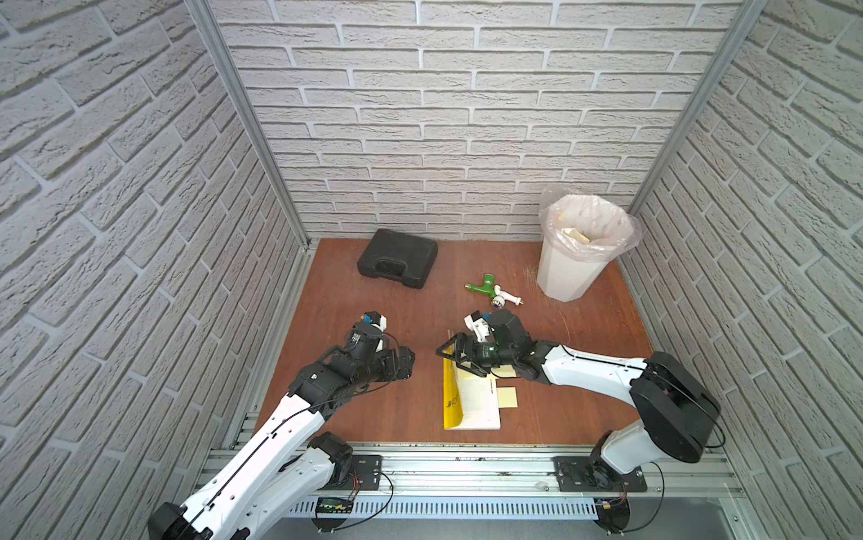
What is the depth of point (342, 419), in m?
0.839
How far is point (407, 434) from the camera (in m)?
0.818
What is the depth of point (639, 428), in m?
0.540
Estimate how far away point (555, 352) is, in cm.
62.9
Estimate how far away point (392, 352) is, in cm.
67.3
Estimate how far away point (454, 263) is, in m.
1.165
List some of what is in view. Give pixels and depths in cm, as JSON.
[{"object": "pink plastic bin liner", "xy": [607, 239], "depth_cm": 84.0}, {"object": "white trash bin", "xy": [579, 238], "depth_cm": 83.2}, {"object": "black plastic tool case", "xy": [402, 257], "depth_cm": 109.5}, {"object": "green white toy faucet", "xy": [499, 296], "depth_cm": 104.2}]
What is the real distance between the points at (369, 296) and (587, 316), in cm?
70.7
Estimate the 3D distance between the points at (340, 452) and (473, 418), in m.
0.325
